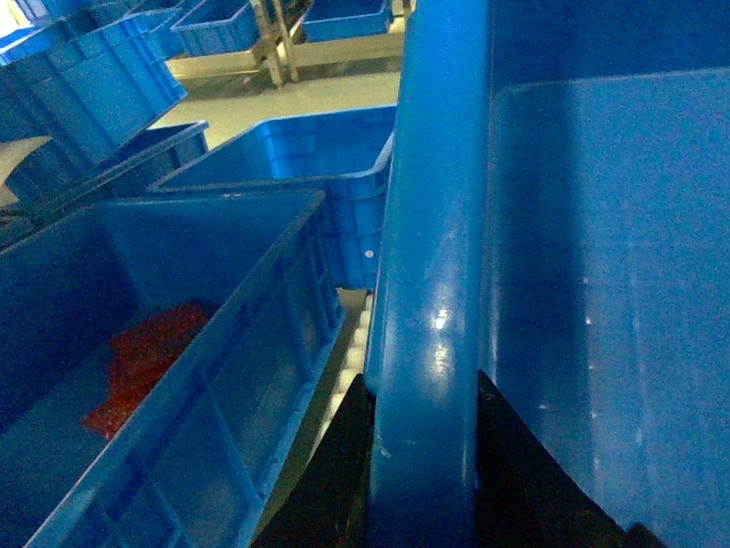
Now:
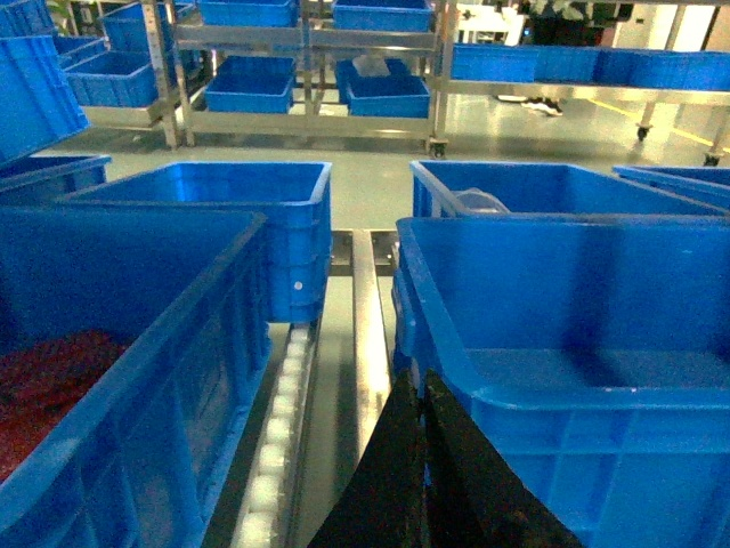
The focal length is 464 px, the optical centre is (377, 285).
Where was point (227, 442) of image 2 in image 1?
[291, 420]
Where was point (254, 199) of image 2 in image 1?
[340, 149]
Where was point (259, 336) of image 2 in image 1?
[326, 312]
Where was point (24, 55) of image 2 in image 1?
[119, 40]
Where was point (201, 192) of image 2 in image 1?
[290, 147]
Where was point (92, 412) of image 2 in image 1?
[117, 455]
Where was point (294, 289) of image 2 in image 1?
[366, 257]
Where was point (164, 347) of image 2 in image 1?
[195, 373]
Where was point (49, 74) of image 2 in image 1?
[144, 52]
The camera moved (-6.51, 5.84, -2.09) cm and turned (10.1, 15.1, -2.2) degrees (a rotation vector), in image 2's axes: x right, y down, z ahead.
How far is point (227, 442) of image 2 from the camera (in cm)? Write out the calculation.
Match in image 1: (291, 420)
Lens distortion: small
Without the rotation = (291, 420) rotated by (-10.1, -15.1, 2.2) degrees = (134, 527)
Parallax in x = 134 − 227 = -93 px
Pixels from centre = 134 − 377 = -243 px
Depth = (focal length × move right − pixels from centre × move ahead) ÷ parallax = (464 × (-6.51) − (-243) × (-2.09)) ÷ (-93) = (-3020.64 − 507.87) ÷ (-93) = -3528.51 ÷ (-93) = 37.9 cm
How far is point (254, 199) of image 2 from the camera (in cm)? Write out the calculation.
Match in image 1: (340, 149)
Lens distortion: small
Without the rotation = (340, 149) rotated by (-10.1, -15.1, 2.2) degrees = (219, 226)
Parallax in x = 219 − 254 = -35 px
Pixels from centre = 219 − 377 = -158 px
Depth = (focal length × move right − pixels from centre × move ahead) ÷ parallax = (464 × (-6.51) − (-158) × (-2.09)) ÷ (-35) = (-3020.64 − 330.22) ÷ (-35) = -3350.86 ÷ (-35) = 95.7 cm
